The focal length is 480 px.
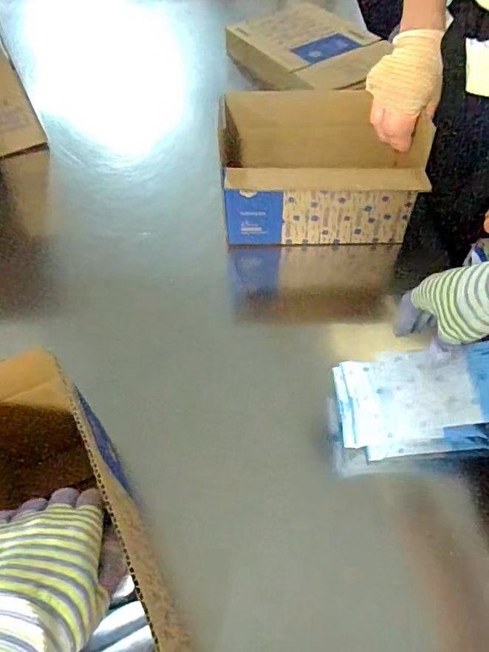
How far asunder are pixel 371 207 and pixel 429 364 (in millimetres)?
241

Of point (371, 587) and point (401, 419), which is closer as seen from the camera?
point (401, 419)

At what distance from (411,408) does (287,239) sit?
1.004ft

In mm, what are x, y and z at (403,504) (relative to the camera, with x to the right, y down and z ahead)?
(221, 247, 671)

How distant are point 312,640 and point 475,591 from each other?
22.5cm

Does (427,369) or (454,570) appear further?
(454,570)

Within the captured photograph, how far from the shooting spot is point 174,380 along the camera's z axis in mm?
1242

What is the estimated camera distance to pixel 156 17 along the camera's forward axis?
1.55m

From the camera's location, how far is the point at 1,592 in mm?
250

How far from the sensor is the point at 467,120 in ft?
1.91

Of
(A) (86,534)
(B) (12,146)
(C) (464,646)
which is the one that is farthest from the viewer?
(B) (12,146)

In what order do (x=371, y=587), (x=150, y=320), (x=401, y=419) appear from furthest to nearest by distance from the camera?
(x=150, y=320) > (x=371, y=587) > (x=401, y=419)

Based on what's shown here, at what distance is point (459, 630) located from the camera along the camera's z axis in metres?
0.60

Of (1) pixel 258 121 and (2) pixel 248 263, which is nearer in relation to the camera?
(1) pixel 258 121

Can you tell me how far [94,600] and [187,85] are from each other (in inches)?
56.42

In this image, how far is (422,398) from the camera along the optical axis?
454 millimetres

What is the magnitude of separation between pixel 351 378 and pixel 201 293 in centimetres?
80.2

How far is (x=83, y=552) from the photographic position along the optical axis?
283mm

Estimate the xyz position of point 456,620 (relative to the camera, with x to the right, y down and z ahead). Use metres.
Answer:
(0.265, 0.368, 0.604)

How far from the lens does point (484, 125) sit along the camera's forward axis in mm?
572

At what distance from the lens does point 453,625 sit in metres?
0.60

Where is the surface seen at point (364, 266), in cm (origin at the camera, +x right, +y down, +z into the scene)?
(17.2, -8.5, 69.3)

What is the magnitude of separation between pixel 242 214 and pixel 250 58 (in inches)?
19.96
